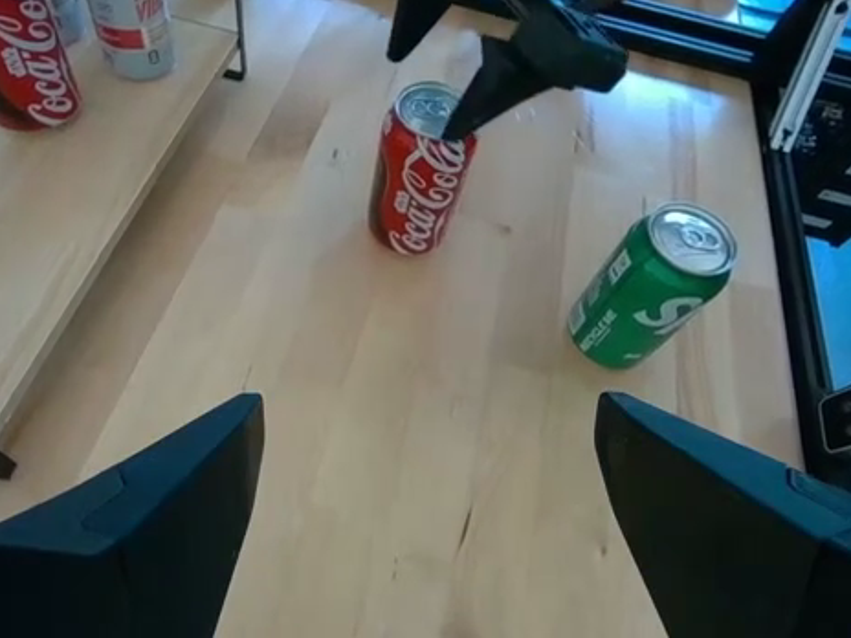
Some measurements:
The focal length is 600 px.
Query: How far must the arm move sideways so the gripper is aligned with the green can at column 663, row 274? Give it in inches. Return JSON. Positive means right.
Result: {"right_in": 6.4}
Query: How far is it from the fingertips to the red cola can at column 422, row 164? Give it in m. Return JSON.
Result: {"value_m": 0.306}
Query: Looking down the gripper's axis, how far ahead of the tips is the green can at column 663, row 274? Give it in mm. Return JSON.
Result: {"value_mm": 239}
